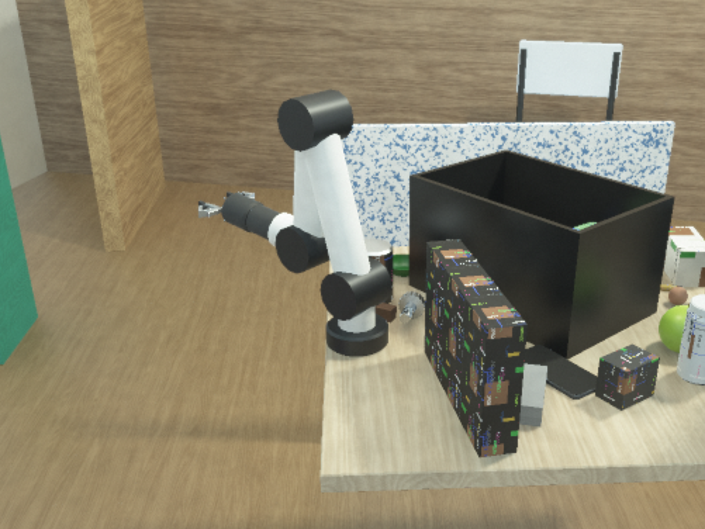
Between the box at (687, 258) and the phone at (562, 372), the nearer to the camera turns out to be the phone.
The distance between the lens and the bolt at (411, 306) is 1.43 m.
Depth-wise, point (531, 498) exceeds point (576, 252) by 0.84 m.
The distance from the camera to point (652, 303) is 1.44 m.
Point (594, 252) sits 1.27 m from the camera.
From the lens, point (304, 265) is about 1.36 m away.
